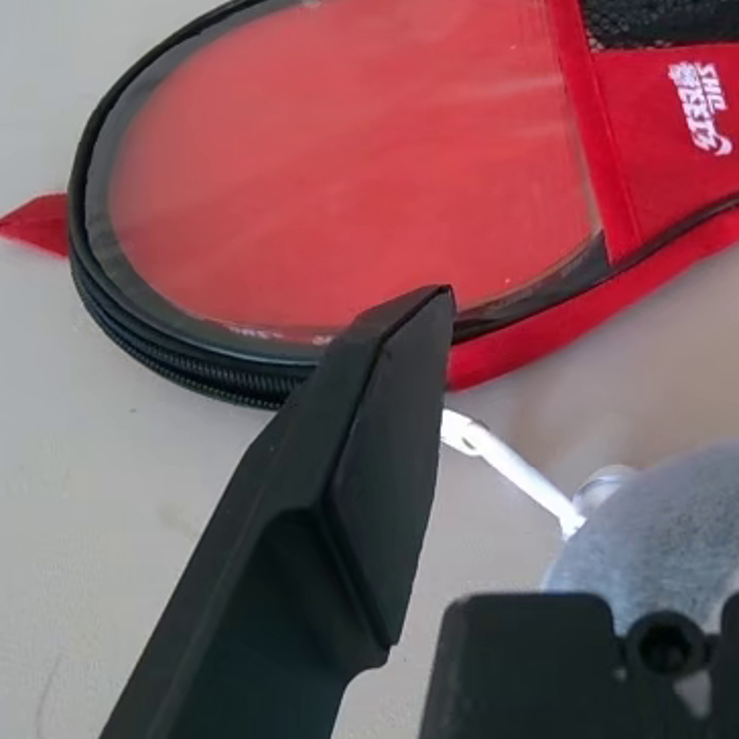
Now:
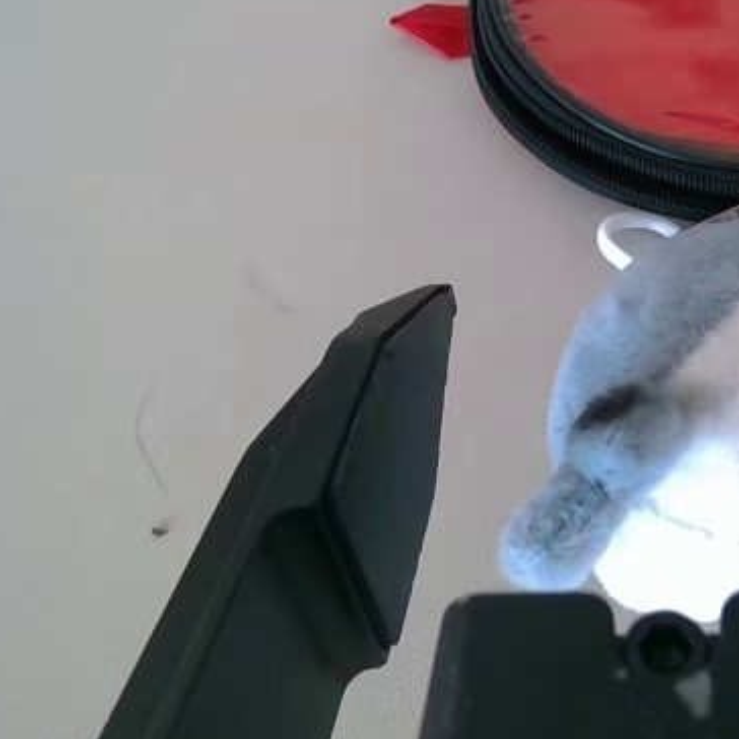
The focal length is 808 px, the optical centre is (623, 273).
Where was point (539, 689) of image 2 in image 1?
on the gripper
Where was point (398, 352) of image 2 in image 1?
on the gripper
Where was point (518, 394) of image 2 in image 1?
hidden
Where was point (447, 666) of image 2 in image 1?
on the gripper
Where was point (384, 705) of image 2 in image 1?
out of view
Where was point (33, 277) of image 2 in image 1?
out of view
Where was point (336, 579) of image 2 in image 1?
on the gripper
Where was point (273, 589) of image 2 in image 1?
on the gripper
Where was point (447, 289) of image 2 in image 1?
on the gripper
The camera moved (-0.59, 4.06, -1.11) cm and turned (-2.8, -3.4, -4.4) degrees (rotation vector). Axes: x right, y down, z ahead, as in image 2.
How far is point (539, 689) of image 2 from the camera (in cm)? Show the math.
In image 1: it moves with the camera, so can't triangulate
Estimated depth ≈ 6.0 cm
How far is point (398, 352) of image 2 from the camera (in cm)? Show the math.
In image 1: it moves with the camera, so can't triangulate
Estimated depth ≈ 10.4 cm
